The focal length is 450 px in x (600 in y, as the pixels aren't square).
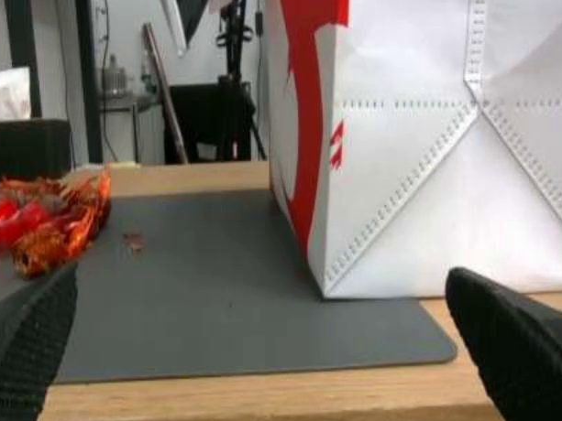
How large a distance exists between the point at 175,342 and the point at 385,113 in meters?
0.158

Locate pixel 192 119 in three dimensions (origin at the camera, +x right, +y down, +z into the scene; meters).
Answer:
(-0.571, -0.436, 2.855)

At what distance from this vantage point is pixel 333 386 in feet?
0.682

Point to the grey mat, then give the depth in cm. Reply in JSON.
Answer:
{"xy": [202, 293], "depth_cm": 30.4}

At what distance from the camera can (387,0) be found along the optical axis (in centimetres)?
26.9

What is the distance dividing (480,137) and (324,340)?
0.135 metres

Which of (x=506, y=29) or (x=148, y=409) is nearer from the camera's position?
(x=148, y=409)

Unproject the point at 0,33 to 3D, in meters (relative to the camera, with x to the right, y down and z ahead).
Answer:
(-0.632, -0.302, 0.956)

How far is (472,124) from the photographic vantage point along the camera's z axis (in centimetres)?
28.7

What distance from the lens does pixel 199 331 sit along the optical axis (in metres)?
0.255

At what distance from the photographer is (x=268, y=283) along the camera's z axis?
1.045 feet

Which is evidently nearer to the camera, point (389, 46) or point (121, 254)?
point (389, 46)

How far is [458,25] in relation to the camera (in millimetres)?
277

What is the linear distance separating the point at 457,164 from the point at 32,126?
0.664 metres

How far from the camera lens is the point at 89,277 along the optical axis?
1.107 feet

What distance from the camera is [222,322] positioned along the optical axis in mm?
264

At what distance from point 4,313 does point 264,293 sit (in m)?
0.222
